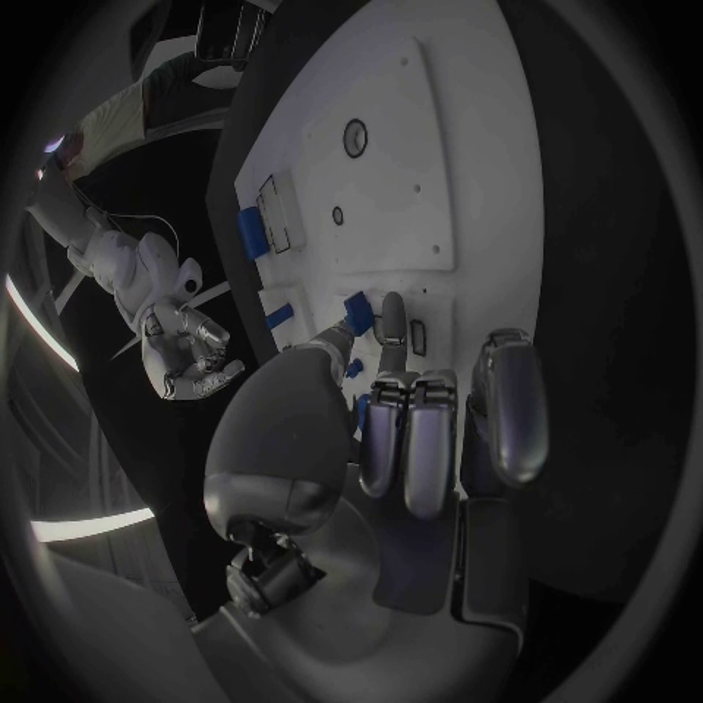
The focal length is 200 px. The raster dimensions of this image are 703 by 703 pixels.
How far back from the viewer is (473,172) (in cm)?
7.8

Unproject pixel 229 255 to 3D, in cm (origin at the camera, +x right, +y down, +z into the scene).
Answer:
(-33.5, -20.6, 45.0)

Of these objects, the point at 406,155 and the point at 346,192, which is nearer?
the point at 406,155

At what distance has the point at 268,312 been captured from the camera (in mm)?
324

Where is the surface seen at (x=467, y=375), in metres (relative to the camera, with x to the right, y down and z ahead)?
(0.082, 0.014, 0.131)

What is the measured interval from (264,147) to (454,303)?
0.821 ft

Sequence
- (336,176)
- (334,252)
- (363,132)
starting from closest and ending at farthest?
(363,132)
(336,176)
(334,252)

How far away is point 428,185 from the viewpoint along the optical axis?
0.302 ft

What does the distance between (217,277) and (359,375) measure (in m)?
1.23

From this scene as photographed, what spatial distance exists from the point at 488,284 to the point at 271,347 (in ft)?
1.51

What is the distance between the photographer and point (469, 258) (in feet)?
0.33

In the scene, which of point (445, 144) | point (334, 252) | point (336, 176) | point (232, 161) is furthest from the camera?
point (232, 161)

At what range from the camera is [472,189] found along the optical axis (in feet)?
0.27

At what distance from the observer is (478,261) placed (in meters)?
0.10

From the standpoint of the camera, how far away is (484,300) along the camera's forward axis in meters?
0.10

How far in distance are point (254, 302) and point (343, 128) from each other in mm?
400

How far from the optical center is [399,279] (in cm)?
14.3

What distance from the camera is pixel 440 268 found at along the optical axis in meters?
0.11

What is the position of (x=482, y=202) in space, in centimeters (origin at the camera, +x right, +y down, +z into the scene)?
(6.8, -6.4, 8.2)

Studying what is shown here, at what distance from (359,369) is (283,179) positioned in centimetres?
18.1

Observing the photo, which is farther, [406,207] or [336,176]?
[336,176]

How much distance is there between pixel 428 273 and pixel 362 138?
0.291 ft

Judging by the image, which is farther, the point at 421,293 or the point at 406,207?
the point at 421,293
